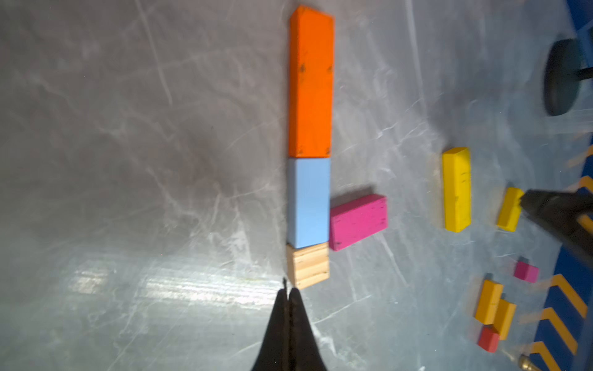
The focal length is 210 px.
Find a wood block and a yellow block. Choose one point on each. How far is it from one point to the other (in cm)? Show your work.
Wood block: at (311, 25), depth: about 13.4 cm
Yellow block: at (456, 157), depth: about 22.6 cm
Gap in the image plane: about 18.1 cm
Depth gap = 22.6 - 13.4 = 9.2 cm
Straight-line distance = sqrt(gap in the image plane^2 + depth gap^2) = sqrt(18.1^2 + 9.2^2) = 20.3 cm
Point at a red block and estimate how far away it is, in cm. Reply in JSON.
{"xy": [489, 336], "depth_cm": 33.9}
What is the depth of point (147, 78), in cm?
11.1
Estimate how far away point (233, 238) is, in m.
0.143
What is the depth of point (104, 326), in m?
0.116
